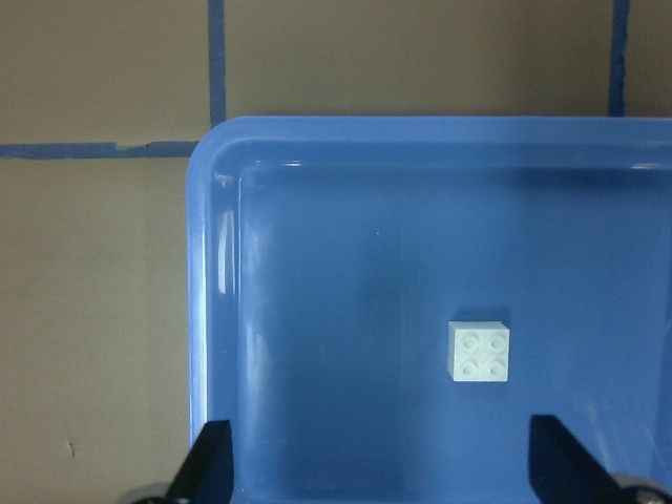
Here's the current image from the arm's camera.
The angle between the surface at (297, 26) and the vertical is 90°.
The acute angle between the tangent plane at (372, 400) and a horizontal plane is 0°.
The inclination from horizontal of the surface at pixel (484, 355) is 0°.
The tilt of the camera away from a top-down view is 6°.
